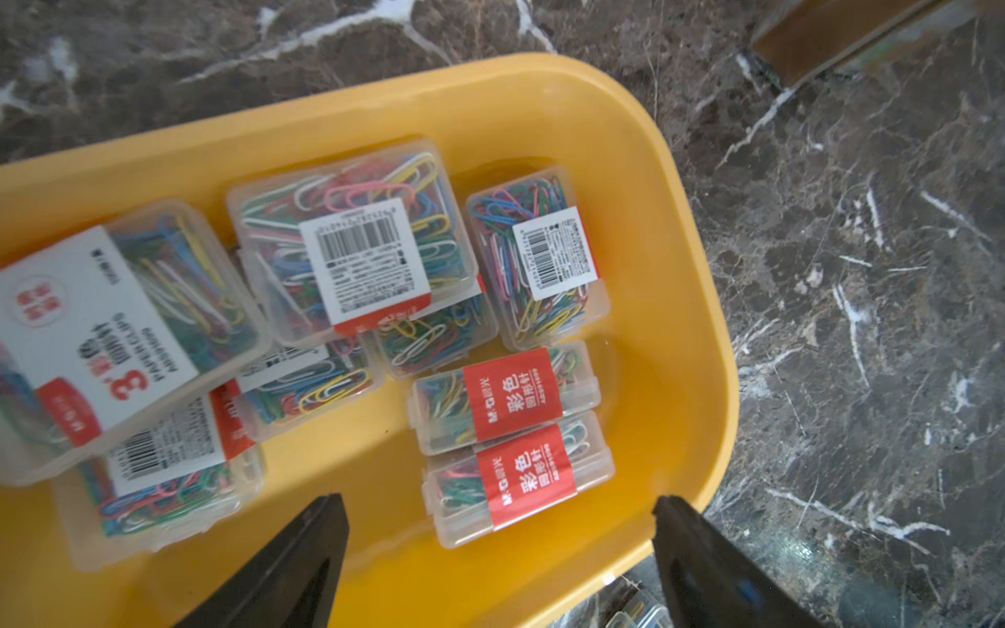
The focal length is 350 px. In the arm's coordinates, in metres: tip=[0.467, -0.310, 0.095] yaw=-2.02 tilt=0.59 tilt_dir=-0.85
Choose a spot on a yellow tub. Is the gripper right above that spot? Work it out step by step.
Yellow tub: at (525, 112)
Spot straight below the gripper: (478, 476)
Gap right in the picture ≈ 0.018 m
Gap up in the picture ≈ 0.124 m
Picture right, in the arm's axes = (cos(yaw), sin(yaw)) = (cos(-2.02), sin(-2.02)) = (-0.434, -0.901)
Picture up, in the arm's axes = (-sin(yaw), cos(yaw)) = (0.901, -0.434)
Move = gap right · picture right + gap up · picture up = 0.018 · (-0.434, -0.901) + 0.124 · (0.901, -0.434) = (0.104, -0.070) m
New position = tip + move = (0.467, -0.310) + (0.104, -0.070) = (0.571, -0.380) m
Length of the move = √(0.104² + (-0.070)²) = 0.125 m
Lined up (within 0.02 m)? 0.125 ≥ 0.02, so no
